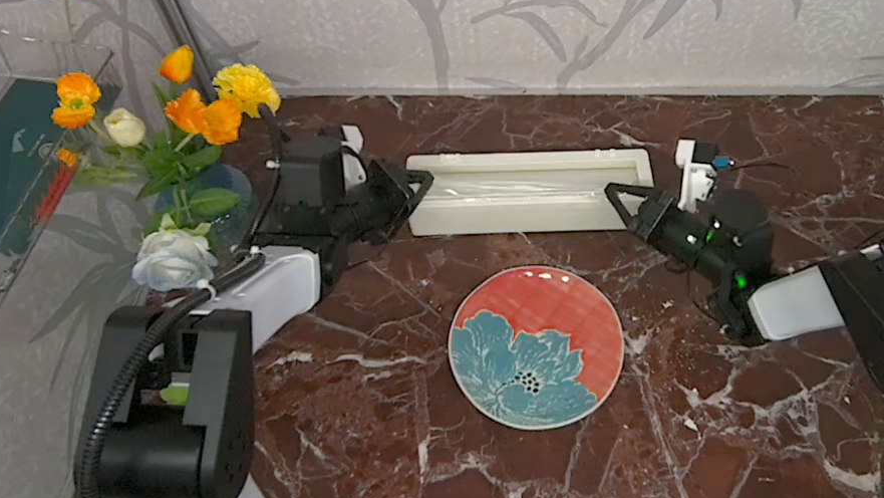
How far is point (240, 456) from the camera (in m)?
0.497
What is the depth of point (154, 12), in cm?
109.5
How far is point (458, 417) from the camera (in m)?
0.887
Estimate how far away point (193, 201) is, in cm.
79.9
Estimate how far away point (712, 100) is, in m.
1.223
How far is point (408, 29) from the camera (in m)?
1.173
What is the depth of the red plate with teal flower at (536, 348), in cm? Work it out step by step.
Physical size ≈ 20.8 cm
Edge pixels: (498, 275), (573, 420)
Apparent size = sqrt((573 - 498)^2 + (420 - 275)^2) = 163 px
Focal length ≈ 740 px
Distance = focal length * physical size / apparent size = 740 * 20.8 / 163 = 94.4 cm
